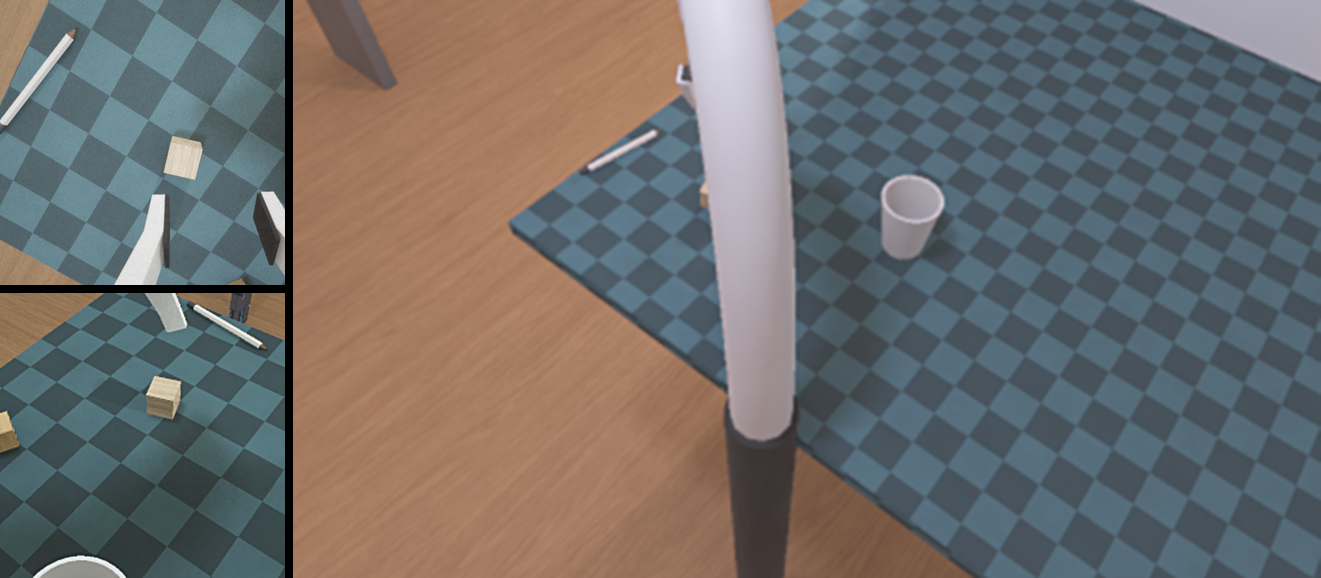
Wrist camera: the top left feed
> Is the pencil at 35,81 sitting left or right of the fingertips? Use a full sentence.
The pencil at 35,81 lies to the gripper's left.
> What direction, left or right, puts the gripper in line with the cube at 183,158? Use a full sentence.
To grasp the cube at 183,158, the jaws have to slide left.
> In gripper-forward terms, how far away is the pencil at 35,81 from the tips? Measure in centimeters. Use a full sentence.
Looking down the gripper's axis, the fingertips are behind the pencil at 35,81 by 16.1 cm.
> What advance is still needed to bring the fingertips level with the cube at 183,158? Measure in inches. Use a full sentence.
Looking down the gripper's axis, the fingertips are behind the cube at 183,158 by 4.3 in.
